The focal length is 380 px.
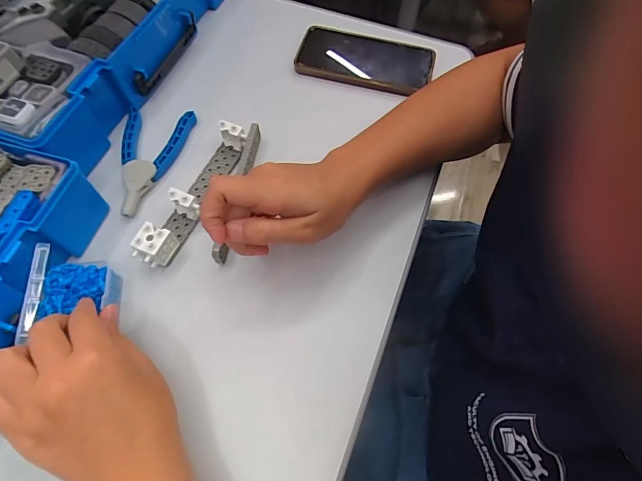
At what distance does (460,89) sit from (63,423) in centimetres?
38.3

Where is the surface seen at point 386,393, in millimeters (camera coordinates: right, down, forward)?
(72, 171, 422)

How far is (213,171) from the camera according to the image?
1.267 feet

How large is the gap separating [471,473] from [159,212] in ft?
1.123

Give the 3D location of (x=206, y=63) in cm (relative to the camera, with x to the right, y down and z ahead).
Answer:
(-14.1, -21.8, 46.5)

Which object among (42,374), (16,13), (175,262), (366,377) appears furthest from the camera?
(16,13)

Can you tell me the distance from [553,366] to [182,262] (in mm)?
294

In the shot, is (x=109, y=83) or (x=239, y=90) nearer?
(x=109, y=83)

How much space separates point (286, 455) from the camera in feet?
0.921

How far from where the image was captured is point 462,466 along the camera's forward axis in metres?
0.303

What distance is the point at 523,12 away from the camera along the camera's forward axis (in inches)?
35.55

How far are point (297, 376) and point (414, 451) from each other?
193 mm

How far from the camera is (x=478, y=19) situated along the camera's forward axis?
1384 mm

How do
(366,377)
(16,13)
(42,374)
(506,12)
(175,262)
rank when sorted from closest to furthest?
(42,374) < (366,377) < (175,262) < (16,13) < (506,12)

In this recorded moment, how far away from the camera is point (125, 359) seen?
0.241 metres

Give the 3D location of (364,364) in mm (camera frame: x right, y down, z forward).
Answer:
(35, 101, 308)

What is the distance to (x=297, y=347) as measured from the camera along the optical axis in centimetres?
31.7

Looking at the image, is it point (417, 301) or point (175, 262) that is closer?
point (175, 262)

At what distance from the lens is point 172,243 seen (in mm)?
337

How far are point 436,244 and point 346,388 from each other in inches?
9.92

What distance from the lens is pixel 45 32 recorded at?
0.380 metres

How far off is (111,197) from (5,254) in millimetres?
119
